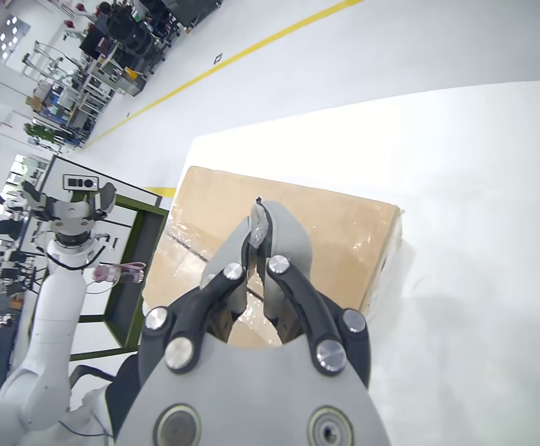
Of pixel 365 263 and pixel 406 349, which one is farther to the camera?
pixel 406 349

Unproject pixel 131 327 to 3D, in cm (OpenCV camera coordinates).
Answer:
(-56.8, 50.5, 83.9)

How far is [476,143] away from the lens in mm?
247

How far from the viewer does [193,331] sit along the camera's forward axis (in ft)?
0.202

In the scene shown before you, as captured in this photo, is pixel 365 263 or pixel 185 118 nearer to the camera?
pixel 365 263

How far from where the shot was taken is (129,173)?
261.5cm

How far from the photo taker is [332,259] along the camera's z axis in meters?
0.170

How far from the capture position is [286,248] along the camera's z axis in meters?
0.094

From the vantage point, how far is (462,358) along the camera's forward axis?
20.3 cm

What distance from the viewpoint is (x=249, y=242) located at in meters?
0.104

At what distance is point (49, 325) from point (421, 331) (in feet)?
2.122

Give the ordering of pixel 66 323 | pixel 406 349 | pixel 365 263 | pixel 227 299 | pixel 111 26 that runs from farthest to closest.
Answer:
pixel 111 26
pixel 66 323
pixel 406 349
pixel 365 263
pixel 227 299

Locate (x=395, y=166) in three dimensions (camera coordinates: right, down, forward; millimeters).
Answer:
(209, -71, 305)

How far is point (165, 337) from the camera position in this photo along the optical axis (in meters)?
0.063

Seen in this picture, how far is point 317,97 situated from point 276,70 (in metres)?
0.555

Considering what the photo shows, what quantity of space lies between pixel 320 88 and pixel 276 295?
1.501 meters

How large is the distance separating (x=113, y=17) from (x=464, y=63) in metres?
4.344

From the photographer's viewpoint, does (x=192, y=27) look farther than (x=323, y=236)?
Yes

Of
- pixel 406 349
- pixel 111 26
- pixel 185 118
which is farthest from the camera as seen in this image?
pixel 111 26

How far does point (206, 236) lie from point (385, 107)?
37.5cm

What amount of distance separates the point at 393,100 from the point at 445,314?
1.122 ft

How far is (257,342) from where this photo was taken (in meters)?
0.191

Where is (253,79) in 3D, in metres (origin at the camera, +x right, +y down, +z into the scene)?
(-0.078, -1.143, 1.715)
